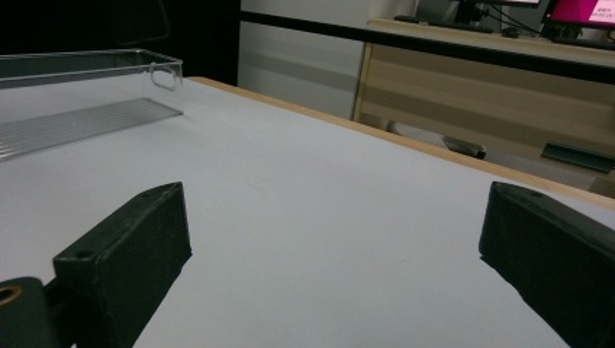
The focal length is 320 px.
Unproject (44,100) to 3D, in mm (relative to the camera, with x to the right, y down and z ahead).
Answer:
(-254, -71, 303)

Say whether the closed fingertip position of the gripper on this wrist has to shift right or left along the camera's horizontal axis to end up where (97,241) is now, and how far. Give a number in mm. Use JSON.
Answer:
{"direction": "left", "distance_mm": 49}

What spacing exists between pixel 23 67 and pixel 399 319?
0.45 metres

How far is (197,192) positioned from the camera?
11.12 inches

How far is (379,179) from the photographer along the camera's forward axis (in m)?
0.34

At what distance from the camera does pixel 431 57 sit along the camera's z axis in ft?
4.30

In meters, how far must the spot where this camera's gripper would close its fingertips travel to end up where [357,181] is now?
0.22

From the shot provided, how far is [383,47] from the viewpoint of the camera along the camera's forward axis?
1.40 meters

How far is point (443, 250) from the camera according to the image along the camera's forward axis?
0.806ft

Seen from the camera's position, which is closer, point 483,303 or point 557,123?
point 483,303

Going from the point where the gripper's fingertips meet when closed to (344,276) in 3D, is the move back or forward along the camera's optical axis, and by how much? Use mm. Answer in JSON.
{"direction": "forward", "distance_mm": 100}

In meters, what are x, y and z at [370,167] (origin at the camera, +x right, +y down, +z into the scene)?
(0.073, -0.007, 0.360)

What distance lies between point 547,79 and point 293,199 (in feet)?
4.16

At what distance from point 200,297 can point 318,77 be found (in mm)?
1515

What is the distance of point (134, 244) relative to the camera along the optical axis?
0.07 metres

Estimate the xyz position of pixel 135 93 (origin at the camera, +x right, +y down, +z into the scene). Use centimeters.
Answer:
(-20.5, -9.6, 37.7)

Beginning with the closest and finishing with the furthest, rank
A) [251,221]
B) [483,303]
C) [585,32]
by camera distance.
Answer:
1. [483,303]
2. [251,221]
3. [585,32]

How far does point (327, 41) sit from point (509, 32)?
0.75m

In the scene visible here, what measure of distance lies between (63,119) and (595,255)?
16.22 inches

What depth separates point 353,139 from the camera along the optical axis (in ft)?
1.41

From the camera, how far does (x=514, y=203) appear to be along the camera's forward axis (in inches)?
3.36

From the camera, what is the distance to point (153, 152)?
1.109 feet

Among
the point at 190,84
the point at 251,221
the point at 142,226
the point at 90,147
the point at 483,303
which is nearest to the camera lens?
the point at 142,226

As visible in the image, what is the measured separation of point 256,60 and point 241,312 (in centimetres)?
175.2

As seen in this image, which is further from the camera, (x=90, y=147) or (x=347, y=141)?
(x=347, y=141)

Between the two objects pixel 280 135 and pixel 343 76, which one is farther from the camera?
pixel 343 76

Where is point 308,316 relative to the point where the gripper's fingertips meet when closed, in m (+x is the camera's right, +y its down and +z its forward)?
(-0.008, 0.076, 0.069)
